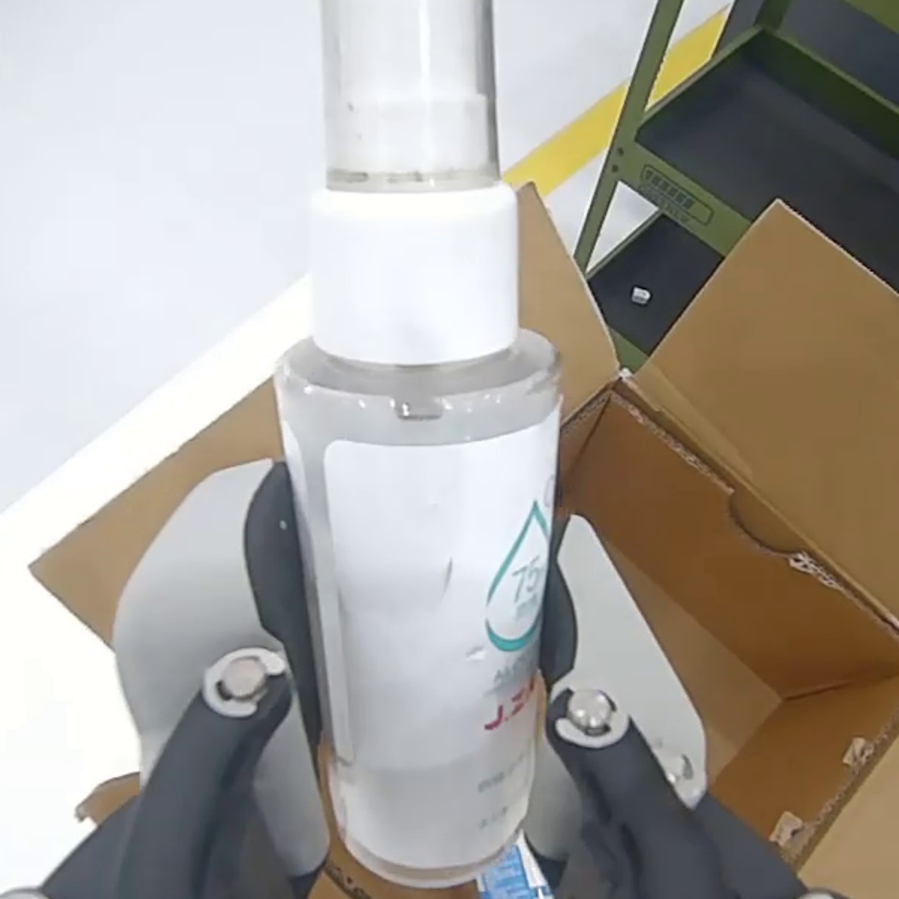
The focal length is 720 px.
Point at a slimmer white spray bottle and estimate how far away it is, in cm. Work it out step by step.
Location: (414, 401)
Opposite edges: (276, 388), (559, 388)
Span in the image = 559 - 276 = 283 px
Actual span ≈ 4.0 cm
Depth = focal length * actual span / span in the image = 720 * 4.0 / 283 = 10.2 cm
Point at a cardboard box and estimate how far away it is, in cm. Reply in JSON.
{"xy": [815, 496], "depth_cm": 38.3}
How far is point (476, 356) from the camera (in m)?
0.098
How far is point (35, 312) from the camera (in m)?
1.328
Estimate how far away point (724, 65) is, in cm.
100.4
